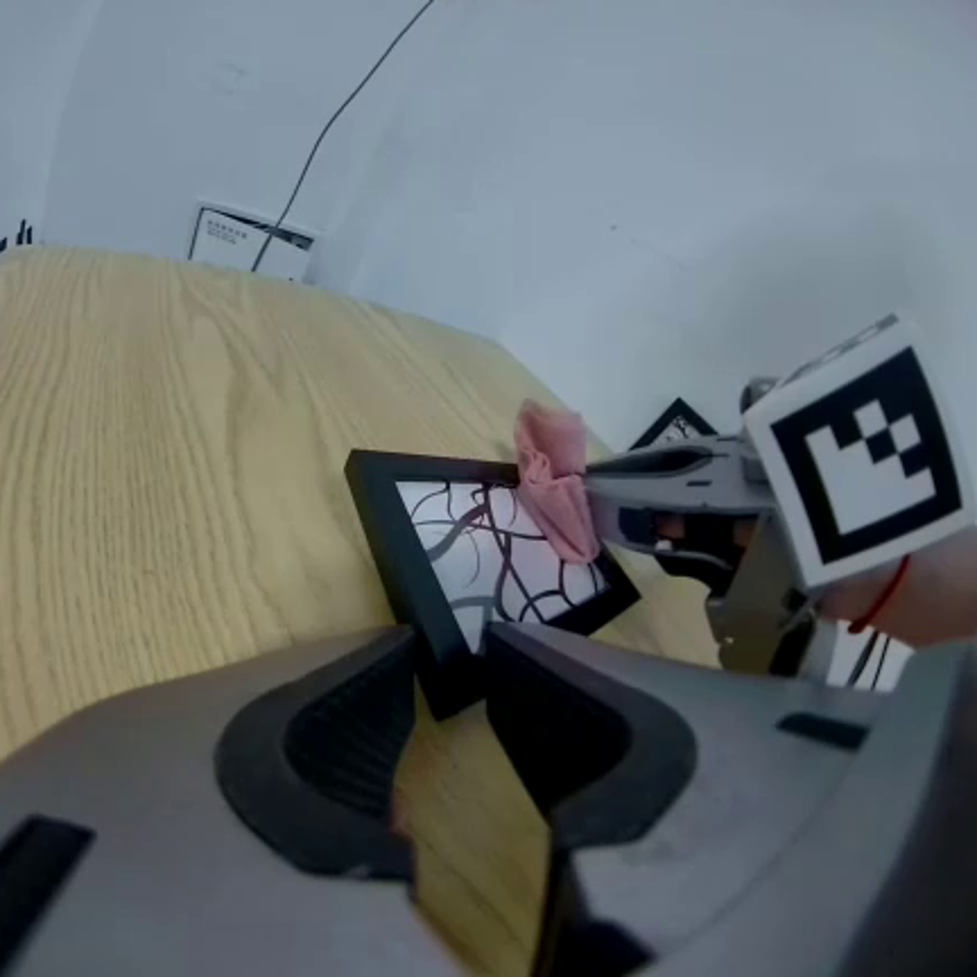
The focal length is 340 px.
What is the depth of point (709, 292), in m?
0.334
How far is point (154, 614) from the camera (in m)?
0.076
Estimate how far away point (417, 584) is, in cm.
12.1
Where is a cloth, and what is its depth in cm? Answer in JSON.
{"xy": [559, 485], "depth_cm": 17.9}
